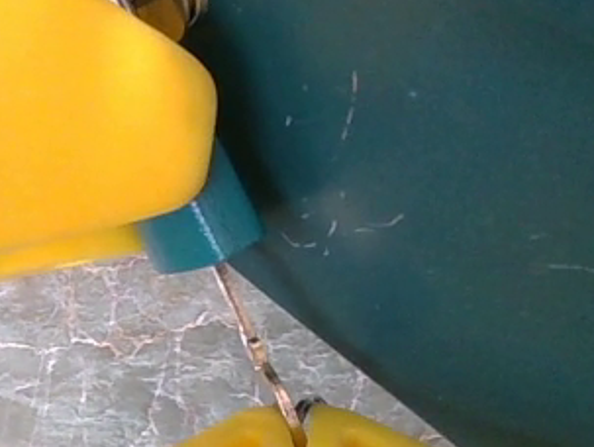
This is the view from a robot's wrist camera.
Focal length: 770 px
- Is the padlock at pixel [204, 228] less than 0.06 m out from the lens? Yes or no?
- No
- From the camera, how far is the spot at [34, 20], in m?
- 0.065 m
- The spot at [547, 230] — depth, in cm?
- 7.0 cm
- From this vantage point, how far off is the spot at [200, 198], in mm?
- 88 mm
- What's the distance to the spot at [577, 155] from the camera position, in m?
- 0.062 m
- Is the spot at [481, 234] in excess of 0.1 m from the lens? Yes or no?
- No
